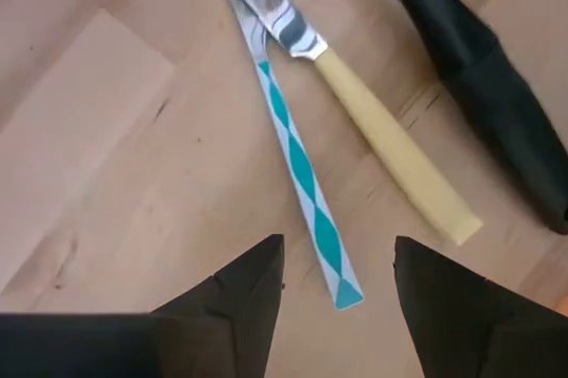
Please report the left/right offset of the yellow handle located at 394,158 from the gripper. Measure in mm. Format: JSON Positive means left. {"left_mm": -28}
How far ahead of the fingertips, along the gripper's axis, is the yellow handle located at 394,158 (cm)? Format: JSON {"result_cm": 5.9}
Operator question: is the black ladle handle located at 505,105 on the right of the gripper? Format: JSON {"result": true}
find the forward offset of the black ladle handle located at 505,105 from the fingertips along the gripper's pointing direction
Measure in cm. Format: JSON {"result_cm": 5.7}
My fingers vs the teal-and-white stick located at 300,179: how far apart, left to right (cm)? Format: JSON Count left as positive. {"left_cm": 1.6}
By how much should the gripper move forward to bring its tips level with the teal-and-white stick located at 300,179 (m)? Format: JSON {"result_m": 0.051}
